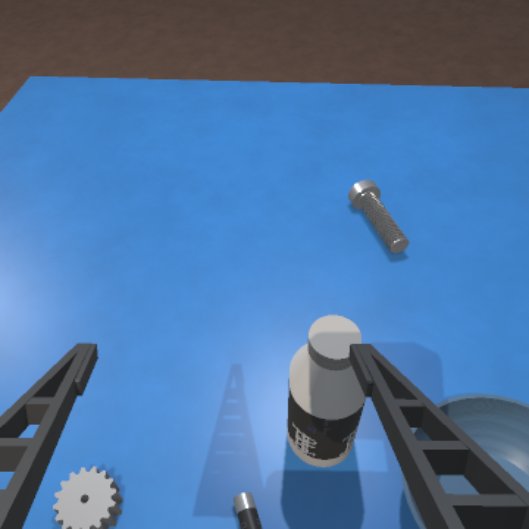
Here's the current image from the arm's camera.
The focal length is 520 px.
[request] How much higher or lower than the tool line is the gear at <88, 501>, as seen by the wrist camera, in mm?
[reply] About 212 millimetres down.
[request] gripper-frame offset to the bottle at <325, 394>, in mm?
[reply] Roughly 63 millimetres to the right, 107 millimetres down and 133 millimetres forward.
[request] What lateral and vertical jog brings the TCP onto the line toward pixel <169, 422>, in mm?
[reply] About 41 millimetres to the left and 195 millimetres down.
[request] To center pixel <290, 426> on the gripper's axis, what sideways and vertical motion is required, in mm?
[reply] Slide 51 millimetres to the right and 169 millimetres down.
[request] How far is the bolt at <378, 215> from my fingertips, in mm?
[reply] 412 millimetres, roughly.
